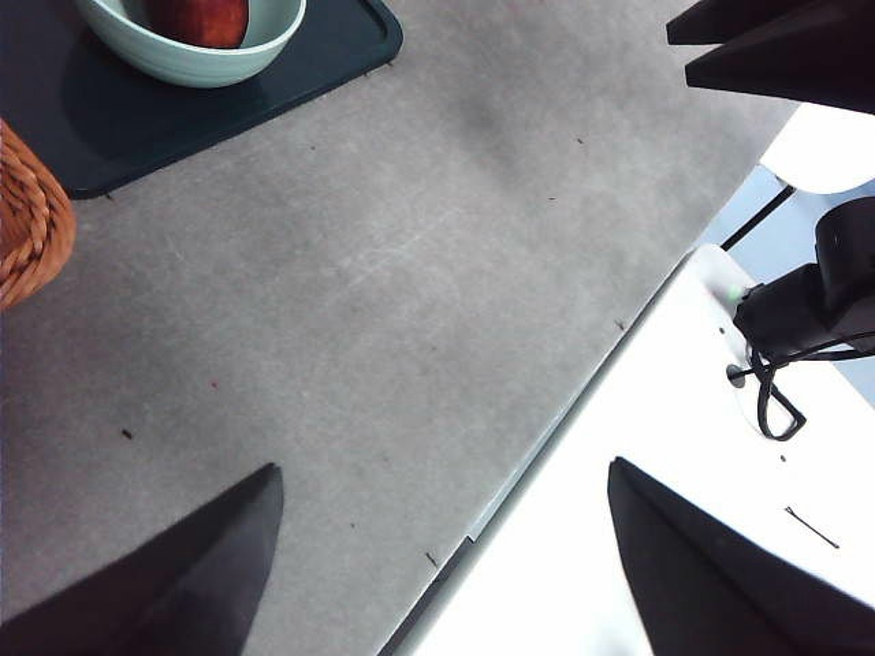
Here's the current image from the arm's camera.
### Sideways and up-down adjustment to point the claw at the apple?
left by 5 inches, up by 4 inches

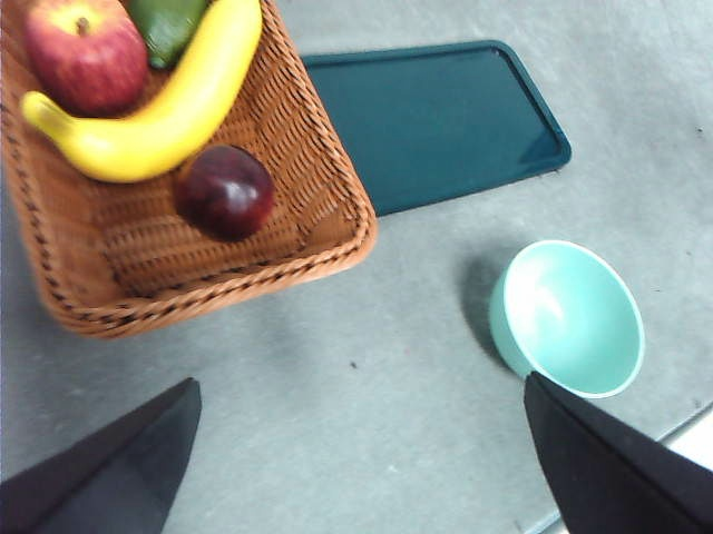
### Sideways and up-down adjustment to point the claw at the banana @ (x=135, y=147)?
left by 6 inches, up by 1 inch

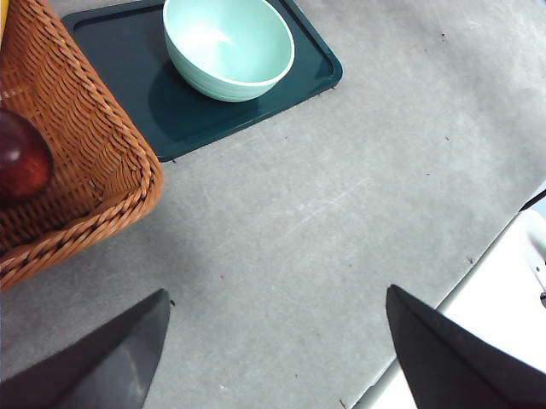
### Sideways and up-down adjustment to point the claw at the apple?
left by 6 inches, up by 1 inch

